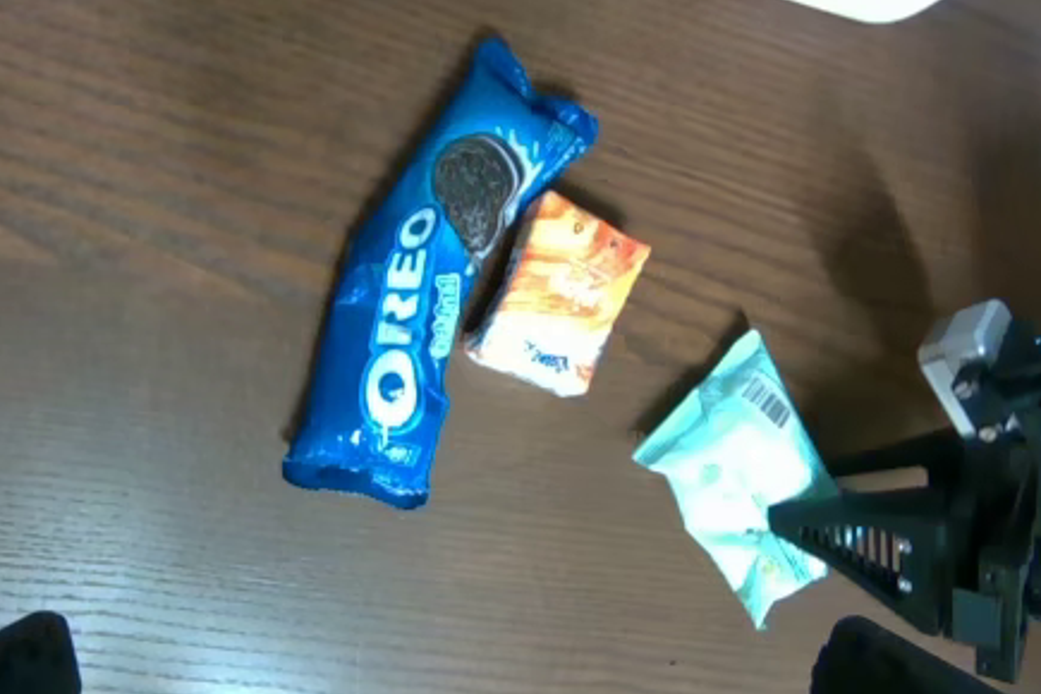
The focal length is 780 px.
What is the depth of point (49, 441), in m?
0.297
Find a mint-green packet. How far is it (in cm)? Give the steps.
Pixel: (731, 451)
Edges: (687, 529), (809, 440)
Apparent size = √((809 − 687)² + (529 − 440)²) = 151 px
Actual size ≈ 7.0 cm
Depth = focal length × actual size / apparent size = 780 × 7.0 / 151 = 36.2 cm
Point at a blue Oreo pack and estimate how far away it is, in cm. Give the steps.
Pixel: (508, 139)
Edges: (333, 489), (526, 77)
Apparent size = √((526 − 333)² + (489 − 77)²) = 455 px
Actual size ≈ 18.7 cm
Depth = focal length × actual size / apparent size = 780 × 18.7 / 455 = 32.1 cm
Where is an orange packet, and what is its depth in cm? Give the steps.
Pixel: (575, 262)
Edges: (520, 377), (599, 219)
Apparent size = √((599 − 520)² + (377 − 219)²) = 177 px
Actual size ≈ 7.2 cm
Depth = focal length × actual size / apparent size = 780 × 7.2 / 177 = 31.7 cm
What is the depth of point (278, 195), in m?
0.313
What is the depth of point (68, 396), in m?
0.298
